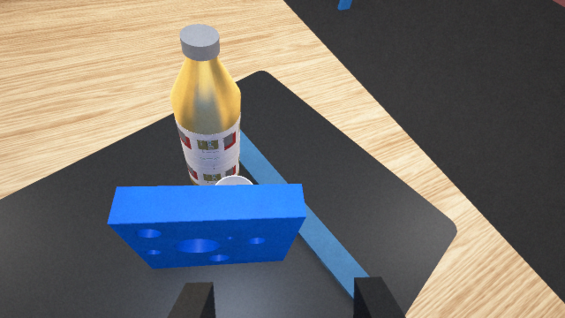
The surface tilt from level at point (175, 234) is 90°.
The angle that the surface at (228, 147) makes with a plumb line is 0°.
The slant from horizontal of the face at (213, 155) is 90°.
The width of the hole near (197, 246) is 41 mm.
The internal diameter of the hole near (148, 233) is 19 mm.
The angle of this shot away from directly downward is 35°.
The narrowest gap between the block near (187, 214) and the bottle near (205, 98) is 61 mm.
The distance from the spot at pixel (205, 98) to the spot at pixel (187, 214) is 99 mm.
